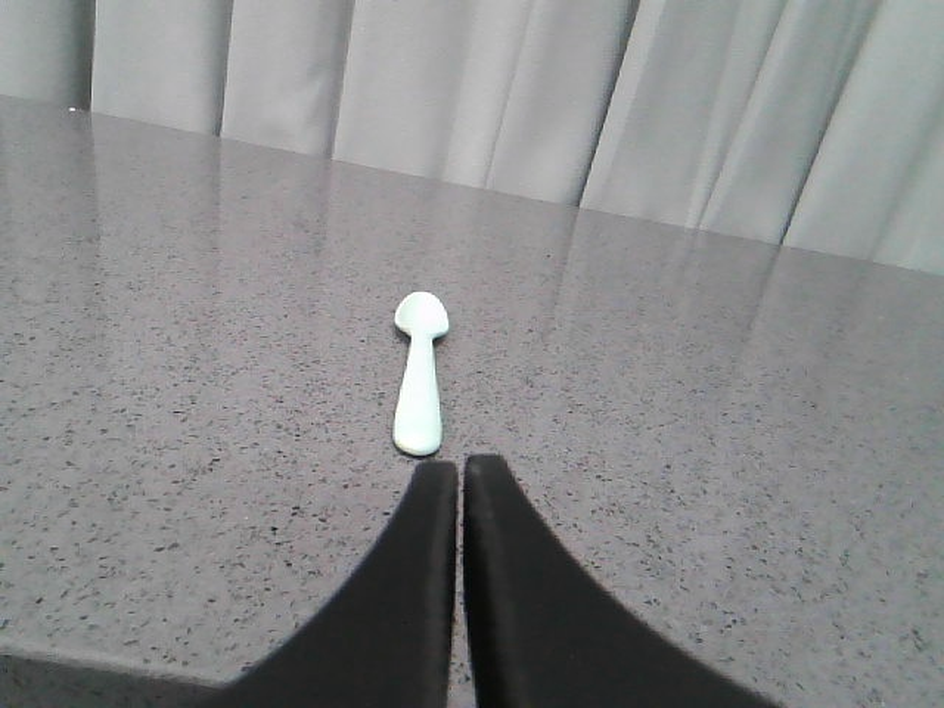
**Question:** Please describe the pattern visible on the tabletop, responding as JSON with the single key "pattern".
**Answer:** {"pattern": "speckled"}

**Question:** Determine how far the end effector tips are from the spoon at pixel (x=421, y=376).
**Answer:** Around 24.5 cm

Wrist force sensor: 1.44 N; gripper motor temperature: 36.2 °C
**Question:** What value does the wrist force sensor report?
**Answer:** The wrist force sensor reports 1.44 N.

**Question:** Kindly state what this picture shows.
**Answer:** The picture shows a small, pale spoon lying on a speckled grey surface in front of a white curtain-like backdrop, with dark gripper fingers at the bottom edge.

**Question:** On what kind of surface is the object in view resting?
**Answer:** A grey speckled countertop

